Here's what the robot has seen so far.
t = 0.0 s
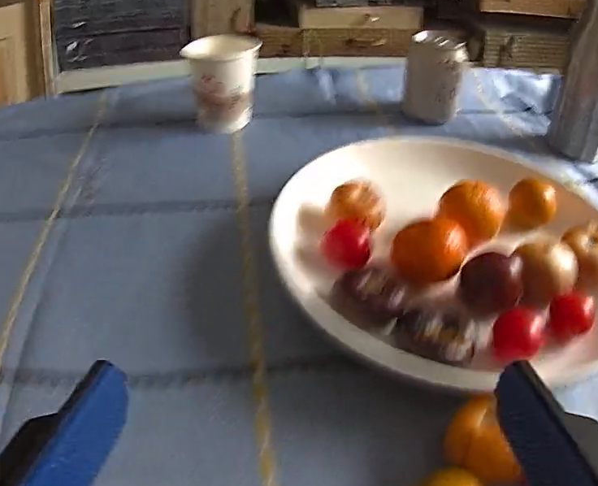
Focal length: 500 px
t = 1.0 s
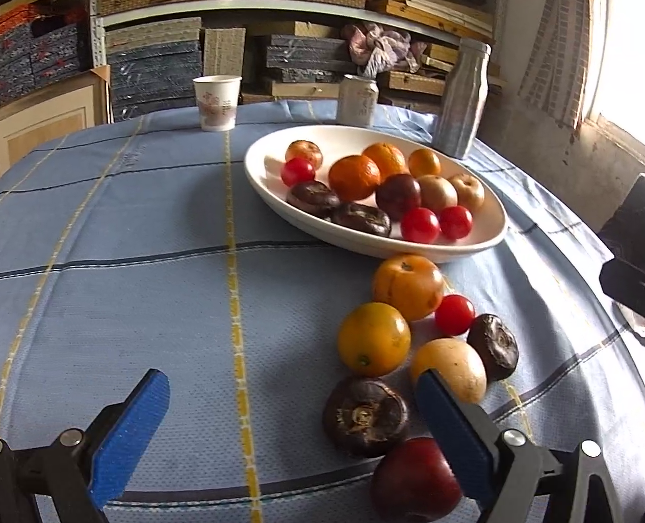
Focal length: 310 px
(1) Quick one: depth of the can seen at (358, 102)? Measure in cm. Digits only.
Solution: 46.4
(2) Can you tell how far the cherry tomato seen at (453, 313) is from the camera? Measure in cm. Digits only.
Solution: 17.8
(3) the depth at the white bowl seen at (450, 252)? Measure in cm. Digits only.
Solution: 19.9
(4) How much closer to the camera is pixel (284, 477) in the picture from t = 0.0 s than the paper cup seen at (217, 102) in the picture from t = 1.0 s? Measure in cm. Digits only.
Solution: 18.5
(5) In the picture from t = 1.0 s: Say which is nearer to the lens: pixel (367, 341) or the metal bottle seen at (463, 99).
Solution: pixel (367, 341)
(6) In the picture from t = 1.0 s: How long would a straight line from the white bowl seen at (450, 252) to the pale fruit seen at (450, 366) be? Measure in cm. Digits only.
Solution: 8.7
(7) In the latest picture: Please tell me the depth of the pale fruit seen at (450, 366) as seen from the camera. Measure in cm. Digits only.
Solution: 13.7
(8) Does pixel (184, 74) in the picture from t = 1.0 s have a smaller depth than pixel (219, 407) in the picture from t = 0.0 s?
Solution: Nope.
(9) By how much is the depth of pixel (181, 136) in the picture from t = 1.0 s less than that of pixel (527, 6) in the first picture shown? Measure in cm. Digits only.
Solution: 79.1
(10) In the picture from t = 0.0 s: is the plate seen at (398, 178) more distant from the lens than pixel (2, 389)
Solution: Yep.
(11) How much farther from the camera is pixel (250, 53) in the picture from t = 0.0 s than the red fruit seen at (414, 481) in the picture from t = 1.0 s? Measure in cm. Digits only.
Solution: 36.2
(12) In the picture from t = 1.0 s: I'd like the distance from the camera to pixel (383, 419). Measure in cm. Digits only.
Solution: 12.4
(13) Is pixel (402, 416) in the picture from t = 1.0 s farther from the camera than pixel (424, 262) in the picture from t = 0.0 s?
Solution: Nope.
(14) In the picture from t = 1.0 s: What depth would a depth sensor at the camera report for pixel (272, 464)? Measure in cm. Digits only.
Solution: 11.9
